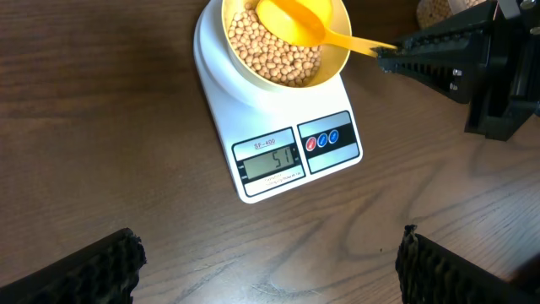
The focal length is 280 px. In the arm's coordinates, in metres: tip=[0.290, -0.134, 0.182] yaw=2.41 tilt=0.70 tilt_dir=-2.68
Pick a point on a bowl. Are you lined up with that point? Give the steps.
Bowl: at (334, 54)
Going straight down, the gripper lands at: (214, 219)
Offset right in the picture ≈ 0.098 m
Offset up in the picture ≈ 0.156 m
Picture right, in the arm's axes = (cos(yaw), sin(yaw)) = (cos(2.41), sin(2.41)) = (-0.744, 0.668)
Picture up, in the arm's axes = (-sin(yaw), cos(yaw)) = (-0.668, -0.744)
Move = offset right × picture right + offset up × picture up = 0.098 × (-0.744, 0.668) + 0.156 × (-0.668, -0.744) = (-0.177, -0.051) m
Target = tip + move = (0.290, -0.134) + (-0.177, -0.051) = (0.113, -0.185) m
Distance to move = √((-0.177)² + (-0.051)²) = 0.184 m
Lined up (within 0.02 m)? 0.184 ≥ 0.02, so no
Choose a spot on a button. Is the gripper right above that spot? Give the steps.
Button: at (334, 134)
Going straight down, the gripper lands at: (214, 219)
Offset right in the picture ≈ 0.124 m
Offset up in the picture ≈ 0.091 m
Picture right, in the arm's axes = (cos(yaw), sin(yaw)) = (cos(2.41), sin(2.41)) = (-0.744, 0.668)
Picture up, in the arm's axes = (-sin(yaw), cos(yaw)) = (-0.668, -0.744)
Move = offset right × picture right + offset up × picture up = 0.124 × (-0.744, 0.668) + 0.091 × (-0.668, -0.744) = (-0.153, 0.015) m
Target = tip + move = (0.290, -0.134) + (-0.153, 0.015) = (0.137, -0.119) m
Distance to move = √((-0.153)² + 0.015²) = 0.154 m
Lined up (within 0.02 m)? 0.154 ≥ 0.02, so no
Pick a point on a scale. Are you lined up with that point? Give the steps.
Scale: at (288, 131)
Going straight down, the gripper lands at: (214, 219)
Offset right in the picture ≈ 0.068 m
Offset up in the picture ≈ 0.089 m
Picture right, in the arm's axes = (cos(yaw), sin(yaw)) = (cos(2.41), sin(2.41)) = (-0.744, 0.668)
Picture up, in the arm's axes = (-sin(yaw), cos(yaw)) = (-0.668, -0.744)
Move = offset right × picture right + offset up × picture up = 0.068 × (-0.744, 0.668) + 0.089 × (-0.668, -0.744) = (-0.110, -0.021) m
Target = tip + move = (0.290, -0.134) + (-0.110, -0.021) = (0.180, -0.155) m
Distance to move = √((-0.110)² + (-0.021)²) = 0.112 m
Lined up (within 0.02 m)? 0.112 ≥ 0.02, so no
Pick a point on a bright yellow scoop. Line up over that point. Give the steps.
Bright yellow scoop: at (299, 25)
Going straight down, the gripper lands at: (214, 219)
Offset right in the picture ≈ 0.060 m
Offset up in the picture ≈ 0.177 m
Picture right, in the arm's axes = (cos(yaw), sin(yaw)) = (cos(2.41), sin(2.41)) = (-0.744, 0.668)
Picture up, in the arm's axes = (-sin(yaw), cos(yaw)) = (-0.668, -0.744)
Move = offset right × picture right + offset up × picture up = 0.060 × (-0.744, 0.668) + 0.177 × (-0.668, -0.744) = (-0.163, -0.092) m
Target = tip + move = (0.290, -0.134) + (-0.163, -0.092) = (0.127, -0.226) m
Distance to move = √((-0.163)² + (-0.092)²) = 0.187 m
Lined up before moving (within 0.02 m)? 0.187 ≥ 0.02, so no
